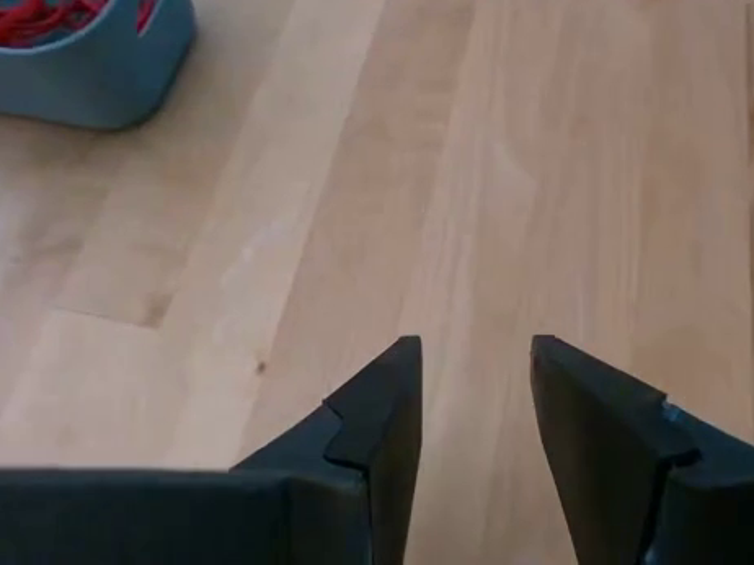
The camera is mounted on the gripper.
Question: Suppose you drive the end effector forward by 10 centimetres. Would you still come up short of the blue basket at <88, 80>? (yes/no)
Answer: yes

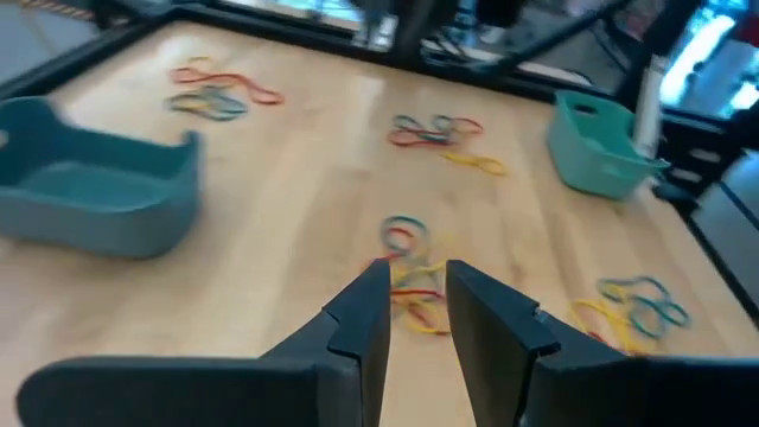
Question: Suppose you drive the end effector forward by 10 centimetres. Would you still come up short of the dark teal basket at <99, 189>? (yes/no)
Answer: yes

